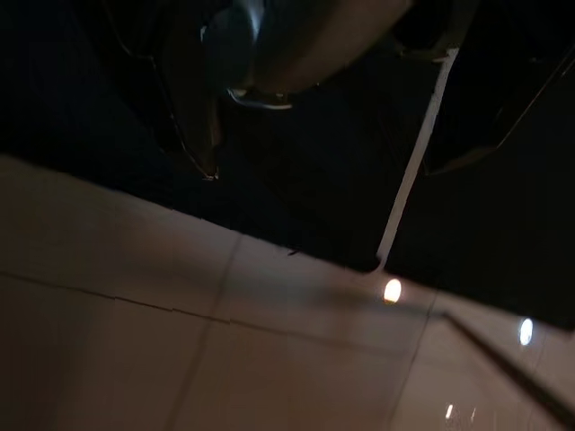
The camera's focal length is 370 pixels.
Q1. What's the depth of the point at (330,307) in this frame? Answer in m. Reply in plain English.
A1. Its depth is about 0.85 m.

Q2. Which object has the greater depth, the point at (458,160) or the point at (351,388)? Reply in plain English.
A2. I think the point at (351,388).

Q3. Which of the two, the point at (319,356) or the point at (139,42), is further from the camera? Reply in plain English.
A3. That's the point at (319,356).

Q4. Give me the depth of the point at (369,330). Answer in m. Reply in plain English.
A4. Depth: 0.87 m.

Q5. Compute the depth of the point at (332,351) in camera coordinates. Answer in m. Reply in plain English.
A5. It's roughly 0.86 m from the lens.

